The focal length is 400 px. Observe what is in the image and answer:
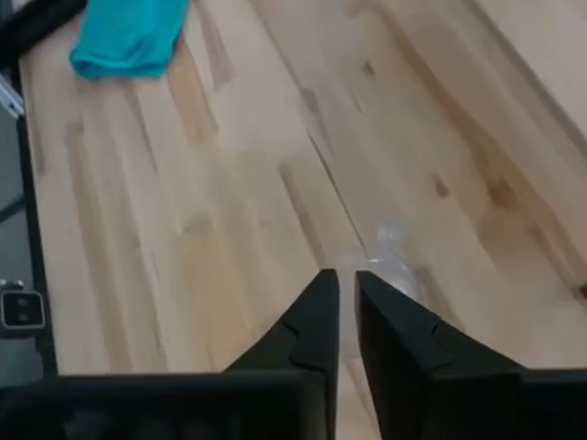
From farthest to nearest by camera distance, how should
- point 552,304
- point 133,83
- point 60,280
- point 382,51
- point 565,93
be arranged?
point 133,83 → point 60,280 → point 382,51 → point 552,304 → point 565,93

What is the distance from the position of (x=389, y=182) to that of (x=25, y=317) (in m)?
0.416

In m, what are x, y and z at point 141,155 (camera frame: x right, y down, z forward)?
(-0.182, -0.077, 0.487)

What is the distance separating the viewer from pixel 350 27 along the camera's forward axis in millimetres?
414

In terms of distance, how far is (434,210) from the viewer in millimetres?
334

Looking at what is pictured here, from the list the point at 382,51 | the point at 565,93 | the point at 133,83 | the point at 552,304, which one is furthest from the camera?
the point at 133,83

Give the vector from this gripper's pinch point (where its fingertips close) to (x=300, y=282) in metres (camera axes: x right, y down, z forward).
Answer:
(-0.010, 0.040, 0.257)

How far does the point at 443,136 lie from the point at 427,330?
1.023 feet

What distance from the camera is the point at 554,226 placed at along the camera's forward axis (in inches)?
11.60

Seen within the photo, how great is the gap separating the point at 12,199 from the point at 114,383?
0.642 m

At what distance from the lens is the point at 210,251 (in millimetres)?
413

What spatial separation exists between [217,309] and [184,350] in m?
0.052

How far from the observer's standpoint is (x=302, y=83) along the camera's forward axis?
420mm

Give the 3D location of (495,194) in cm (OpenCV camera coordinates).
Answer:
(16.7, -2.1, 31.7)

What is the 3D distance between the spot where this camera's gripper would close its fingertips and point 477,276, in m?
0.239

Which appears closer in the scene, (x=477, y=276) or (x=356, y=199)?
(x=477, y=276)

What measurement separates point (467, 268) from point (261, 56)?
31.8 centimetres

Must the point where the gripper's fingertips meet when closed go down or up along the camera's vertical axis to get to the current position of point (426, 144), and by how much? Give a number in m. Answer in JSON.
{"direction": "up", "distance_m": 0.086}

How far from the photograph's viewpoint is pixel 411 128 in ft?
1.181

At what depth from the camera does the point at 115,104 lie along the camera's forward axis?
1.734ft

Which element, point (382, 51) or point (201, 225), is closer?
point (382, 51)

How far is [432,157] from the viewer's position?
0.346 meters

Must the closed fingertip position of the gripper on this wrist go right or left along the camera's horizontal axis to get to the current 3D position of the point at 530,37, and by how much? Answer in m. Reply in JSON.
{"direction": "right", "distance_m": 0.103}

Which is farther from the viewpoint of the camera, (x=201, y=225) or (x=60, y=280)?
(x=60, y=280)

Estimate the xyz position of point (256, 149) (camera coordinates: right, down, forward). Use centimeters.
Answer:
(-3.9, -7.4, 42.2)

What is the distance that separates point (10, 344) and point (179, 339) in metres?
0.239

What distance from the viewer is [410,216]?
34.1cm
